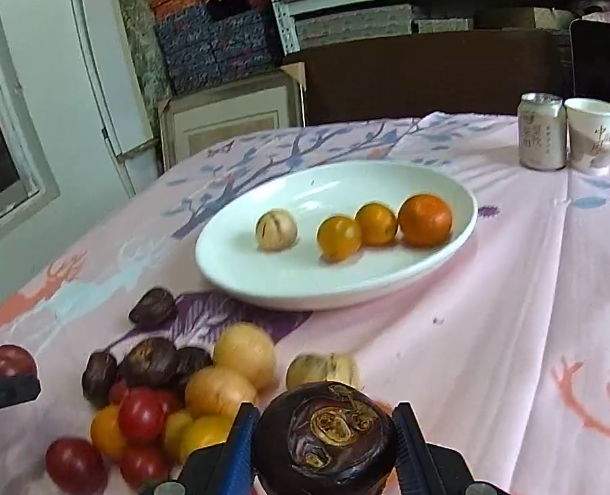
How far from the surface at (x=242, y=198) is the surface at (x=595, y=362), in meters? Answer in a sentence. Answer: The surface at (x=595, y=362) and the surface at (x=242, y=198) are 0.38 m apart.
How far does the camera sit from the surface at (x=201, y=138), in meters? Answer in a sentence. Answer: From the viewpoint of this photo, the surface at (x=201, y=138) is 1.56 m away.
What's the z-distance of the surface at (x=79, y=129) from the camera, in meters? Answer in a sentence. Answer: The camera is separated from the surface at (x=79, y=129) by 1.37 m.
Estimate the distance that separates the surface at (x=79, y=129) and the surface at (x=201, y=138). Use meters. Answer in a sentence. Answer: distance from the surface at (x=79, y=129) to the surface at (x=201, y=138) is roughly 0.48 m
Is the surface at (x=242, y=198) nearer the camera than the surface at (x=79, y=217), or is it the reverse? Answer in a sentence. Answer: Depth-wise, of the surface at (x=242, y=198) and the surface at (x=79, y=217), the nearer is the surface at (x=242, y=198).
quick q: the surface at (x=307, y=108) under 2.4 m from the cam? Answer: Yes.
Measure how far the surface at (x=38, y=476) and the surface at (x=79, y=217) are from each other. Use meters. Answer in a sentence. Answer: From the surface at (x=38, y=476) to the surface at (x=79, y=217) it is 1.38 m.
Give the depth of the surface at (x=38, y=476) relative to the camera. Use meters. Answer in a sentence. Answer: The estimated depth of the surface at (x=38, y=476) from the camera is 0.22 m.
